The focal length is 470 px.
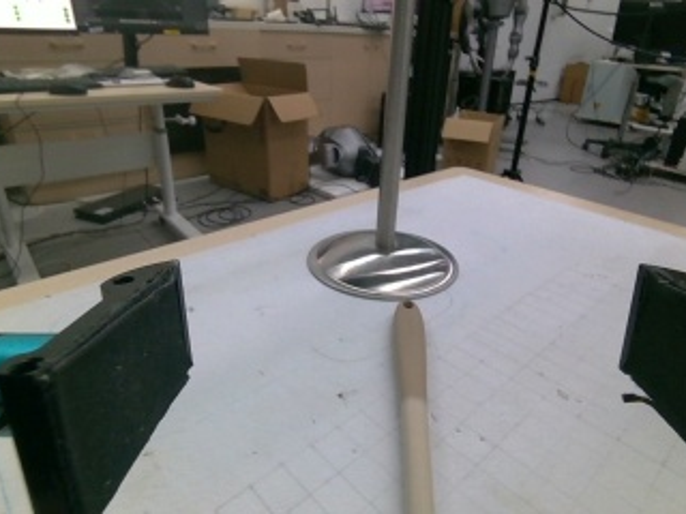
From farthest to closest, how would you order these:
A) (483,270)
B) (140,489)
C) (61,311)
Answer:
1. (483,270)
2. (61,311)
3. (140,489)

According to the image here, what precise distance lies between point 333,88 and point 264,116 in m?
0.956

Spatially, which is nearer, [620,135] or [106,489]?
[106,489]

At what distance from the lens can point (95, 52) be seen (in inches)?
83.82

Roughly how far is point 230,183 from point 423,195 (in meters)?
2.060

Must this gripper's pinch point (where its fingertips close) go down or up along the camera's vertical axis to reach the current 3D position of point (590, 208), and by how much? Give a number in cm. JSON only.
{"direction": "up", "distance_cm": 7.5}

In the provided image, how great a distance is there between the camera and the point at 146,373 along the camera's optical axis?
0.077 m

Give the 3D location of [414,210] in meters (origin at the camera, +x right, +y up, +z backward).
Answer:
(0.094, 0.060, -0.603)

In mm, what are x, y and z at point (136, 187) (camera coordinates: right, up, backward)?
(-1056, 357, -2408)

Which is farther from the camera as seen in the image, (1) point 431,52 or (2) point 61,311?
(1) point 431,52

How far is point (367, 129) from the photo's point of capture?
333.5 cm

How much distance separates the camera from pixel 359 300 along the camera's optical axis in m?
0.400

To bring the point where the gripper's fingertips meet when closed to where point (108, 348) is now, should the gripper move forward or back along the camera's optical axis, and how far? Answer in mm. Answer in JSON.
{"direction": "back", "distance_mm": 46}

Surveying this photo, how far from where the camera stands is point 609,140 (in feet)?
11.760

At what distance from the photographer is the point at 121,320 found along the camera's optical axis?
71 millimetres

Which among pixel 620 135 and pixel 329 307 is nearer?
pixel 329 307

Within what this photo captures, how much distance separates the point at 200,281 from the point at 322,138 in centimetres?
236.9

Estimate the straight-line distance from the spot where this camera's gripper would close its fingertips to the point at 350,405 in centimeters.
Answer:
19.8

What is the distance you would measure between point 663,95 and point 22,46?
4.937 metres

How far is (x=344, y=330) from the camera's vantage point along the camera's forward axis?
362mm

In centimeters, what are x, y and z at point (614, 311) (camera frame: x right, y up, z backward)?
(23.6, -4.8, -39.6)

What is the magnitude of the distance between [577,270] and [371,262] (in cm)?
21.0

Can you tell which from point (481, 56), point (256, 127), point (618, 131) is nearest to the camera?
point (256, 127)

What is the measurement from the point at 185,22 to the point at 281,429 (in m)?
1.839

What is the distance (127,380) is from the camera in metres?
0.072

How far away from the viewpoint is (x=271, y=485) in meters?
0.240

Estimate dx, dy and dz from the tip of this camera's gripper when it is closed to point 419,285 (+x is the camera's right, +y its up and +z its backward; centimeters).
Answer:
(5.6, -1.9, -30.7)
